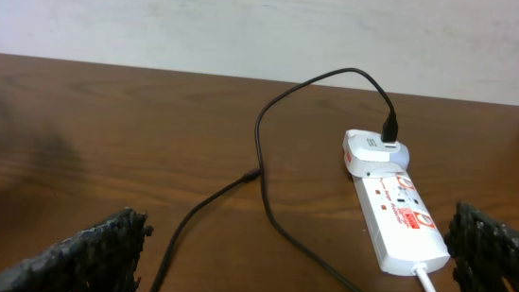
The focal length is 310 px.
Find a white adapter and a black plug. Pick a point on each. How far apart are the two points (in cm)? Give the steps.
White adapter: at (410, 249), depth ≈ 27.1 cm
Black plug: at (389, 127), depth ≈ 35.5 cm
Difference across the image ≈ 10.8 cm
Depth difference = 35.5 − 27.1 = 8.4 cm
Distance = √(difference across the image² + depth difference²) = √(10.8² + 8.4²) = 13.7 cm
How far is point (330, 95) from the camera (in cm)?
58.7
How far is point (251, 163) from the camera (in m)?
0.389
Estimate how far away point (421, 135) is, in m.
0.501
